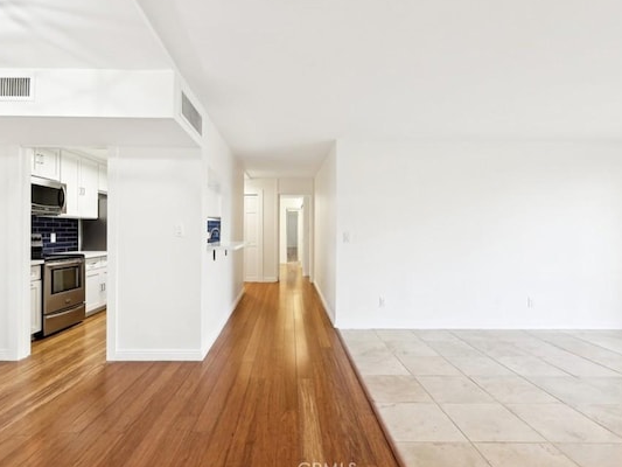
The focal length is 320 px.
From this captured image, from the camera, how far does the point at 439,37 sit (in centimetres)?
201

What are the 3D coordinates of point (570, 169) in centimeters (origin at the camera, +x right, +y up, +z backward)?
(339, 84, -443)

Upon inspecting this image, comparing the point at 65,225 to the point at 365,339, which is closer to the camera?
the point at 365,339

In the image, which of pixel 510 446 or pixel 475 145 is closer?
pixel 510 446

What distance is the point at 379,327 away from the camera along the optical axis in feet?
13.9

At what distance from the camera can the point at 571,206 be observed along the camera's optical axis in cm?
443

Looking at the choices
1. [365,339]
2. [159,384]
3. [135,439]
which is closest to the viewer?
[135,439]

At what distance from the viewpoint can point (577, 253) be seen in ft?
14.6

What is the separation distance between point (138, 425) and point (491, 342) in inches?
143

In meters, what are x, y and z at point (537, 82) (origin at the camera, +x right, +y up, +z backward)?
(1.81, 1.22, -2.69)

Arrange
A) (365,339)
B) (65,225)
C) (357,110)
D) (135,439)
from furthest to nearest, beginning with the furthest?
1. (65,225)
2. (365,339)
3. (357,110)
4. (135,439)

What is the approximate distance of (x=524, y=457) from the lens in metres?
1.86

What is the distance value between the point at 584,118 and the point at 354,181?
248 cm

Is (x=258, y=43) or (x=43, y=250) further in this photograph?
(x=43, y=250)

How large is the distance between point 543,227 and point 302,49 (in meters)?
4.03

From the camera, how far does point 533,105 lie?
319 cm

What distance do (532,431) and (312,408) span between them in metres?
1.38

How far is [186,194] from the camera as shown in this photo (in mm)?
3056

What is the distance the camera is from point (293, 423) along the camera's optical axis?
6.89ft

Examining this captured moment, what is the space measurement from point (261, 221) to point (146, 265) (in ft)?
15.6

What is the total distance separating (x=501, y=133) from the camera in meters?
4.04

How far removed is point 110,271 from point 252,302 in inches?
111

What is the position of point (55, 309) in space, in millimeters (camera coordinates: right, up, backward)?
(-3034, -906, -3645)
